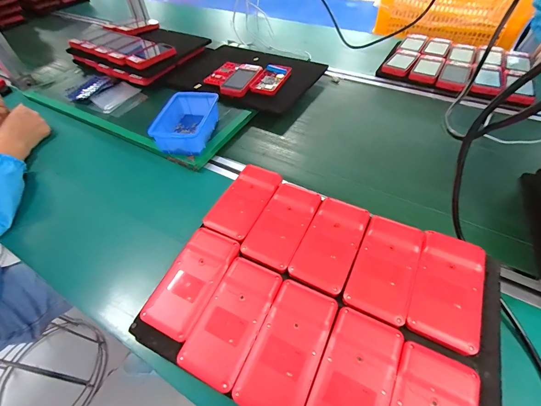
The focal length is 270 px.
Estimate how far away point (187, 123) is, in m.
0.533
